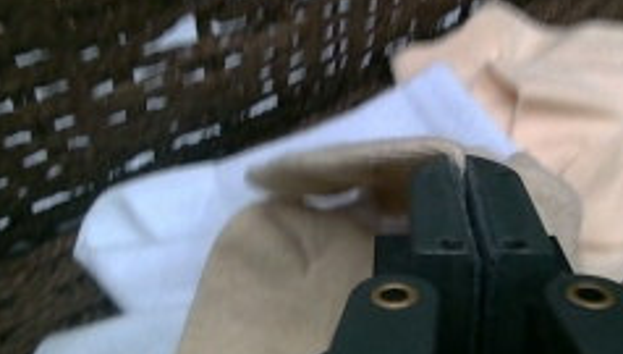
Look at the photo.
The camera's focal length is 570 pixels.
How far away from the viewer does the spot at pixel (255, 17) sit? Use inches. Answer in a sentence.
Answer: The spot at pixel (255, 17) lies at roughly 7.9 inches from the camera.
I need to know if the spot at pixel (223, 339) is closer than 2.4 inches to the camera. (Y/N)
Answer: N.
Answer this for the image: the tan cloth at pixel (291, 279) closer to the camera than the white cloth at pixel (147, 239)? (Y/N)
Answer: Y.
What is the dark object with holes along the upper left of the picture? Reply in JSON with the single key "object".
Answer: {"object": "woven basket side"}
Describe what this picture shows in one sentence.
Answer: A dark gripper with its jaws together is at a piece of tan fabric, with white and peach fabric around it inside a dark brown woven basket.
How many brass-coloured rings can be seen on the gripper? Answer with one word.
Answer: Two
